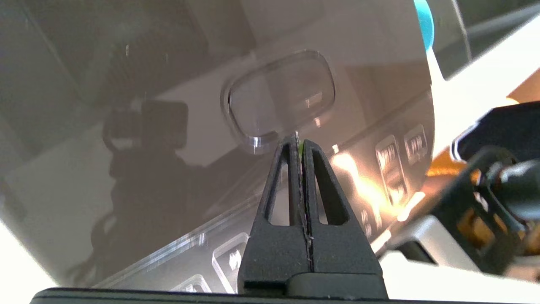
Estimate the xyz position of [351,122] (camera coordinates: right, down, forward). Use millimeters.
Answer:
(47, -20, 161)

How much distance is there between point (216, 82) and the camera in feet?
0.434

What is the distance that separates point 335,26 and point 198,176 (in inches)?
4.31

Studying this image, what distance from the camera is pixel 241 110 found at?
0.446 ft

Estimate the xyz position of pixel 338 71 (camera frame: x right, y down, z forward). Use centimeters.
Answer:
(3.8, -4.8, 15.5)

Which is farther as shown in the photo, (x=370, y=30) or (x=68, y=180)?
(x=370, y=30)

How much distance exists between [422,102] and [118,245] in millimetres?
198

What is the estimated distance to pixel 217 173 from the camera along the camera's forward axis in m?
0.133

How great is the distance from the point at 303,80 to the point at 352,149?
0.050 meters

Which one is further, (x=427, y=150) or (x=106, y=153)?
(x=427, y=150)

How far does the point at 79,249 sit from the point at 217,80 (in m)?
0.098

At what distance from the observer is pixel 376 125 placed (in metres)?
0.169

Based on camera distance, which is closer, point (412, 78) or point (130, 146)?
point (130, 146)

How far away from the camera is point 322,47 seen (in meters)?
0.150

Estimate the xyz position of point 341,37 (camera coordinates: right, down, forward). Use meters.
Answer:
(0.040, -0.067, 0.154)

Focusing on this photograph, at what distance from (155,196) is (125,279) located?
0.126ft

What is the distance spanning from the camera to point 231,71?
13.5 centimetres

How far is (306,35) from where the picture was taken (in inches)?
5.77

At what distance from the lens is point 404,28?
0.172 m

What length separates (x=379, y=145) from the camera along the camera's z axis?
0.562 ft

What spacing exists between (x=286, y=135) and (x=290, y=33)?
0.054 metres
